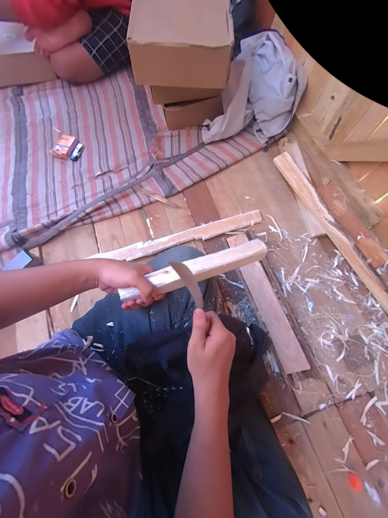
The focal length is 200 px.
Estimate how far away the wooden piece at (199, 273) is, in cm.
35.2
